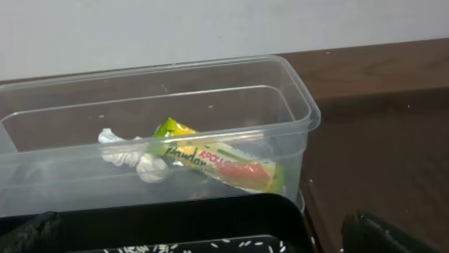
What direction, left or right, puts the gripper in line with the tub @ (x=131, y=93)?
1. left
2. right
1. left
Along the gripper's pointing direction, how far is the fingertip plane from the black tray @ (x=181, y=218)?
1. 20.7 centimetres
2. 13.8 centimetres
2. 13.8 centimetres
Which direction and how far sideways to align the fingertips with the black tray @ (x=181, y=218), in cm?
Left by 1.7 centimetres
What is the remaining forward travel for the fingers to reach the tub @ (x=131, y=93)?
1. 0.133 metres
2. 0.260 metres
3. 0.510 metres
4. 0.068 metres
2. 0.260 metres
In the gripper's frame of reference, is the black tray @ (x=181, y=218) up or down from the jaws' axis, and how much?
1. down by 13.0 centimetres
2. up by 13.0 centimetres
1. down by 13.0 centimetres
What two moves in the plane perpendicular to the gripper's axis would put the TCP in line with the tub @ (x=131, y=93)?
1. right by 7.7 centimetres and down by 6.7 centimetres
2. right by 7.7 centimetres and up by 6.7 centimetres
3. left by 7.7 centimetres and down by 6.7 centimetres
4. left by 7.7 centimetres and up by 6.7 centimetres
3. left by 7.7 centimetres and down by 6.7 centimetres
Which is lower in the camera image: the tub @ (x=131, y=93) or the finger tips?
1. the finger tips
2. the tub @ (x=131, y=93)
1. the finger tips
